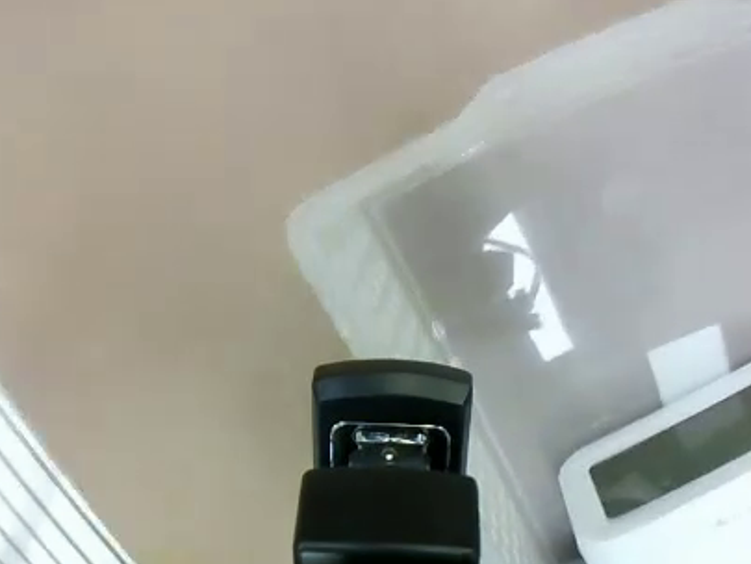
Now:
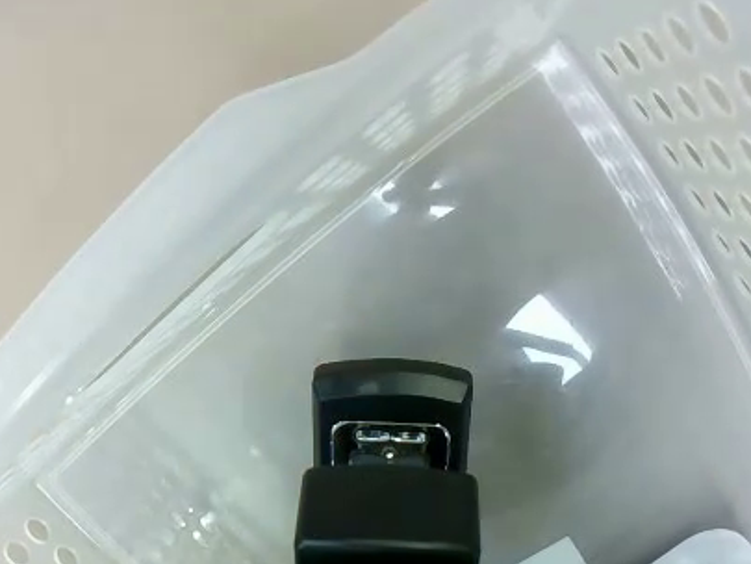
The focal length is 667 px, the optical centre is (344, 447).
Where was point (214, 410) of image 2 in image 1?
[519, 185]
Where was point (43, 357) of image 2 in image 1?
[567, 78]
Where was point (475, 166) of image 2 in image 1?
[708, 81]
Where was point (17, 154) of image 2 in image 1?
out of view
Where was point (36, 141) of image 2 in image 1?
out of view
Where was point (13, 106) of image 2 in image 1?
out of view
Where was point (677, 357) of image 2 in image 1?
out of view
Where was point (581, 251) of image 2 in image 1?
out of view
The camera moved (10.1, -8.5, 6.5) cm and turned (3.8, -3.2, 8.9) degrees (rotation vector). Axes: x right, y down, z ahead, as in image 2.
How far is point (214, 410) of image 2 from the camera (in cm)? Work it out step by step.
Same point in image 1: (519, 185)
Lens distortion: too large to triangulate
Estimated depth ≈ 17.6 cm
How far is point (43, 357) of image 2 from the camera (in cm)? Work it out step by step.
Same point in image 1: (567, 78)
Lens distortion: too large to triangulate
Estimated depth ≈ 9.5 cm
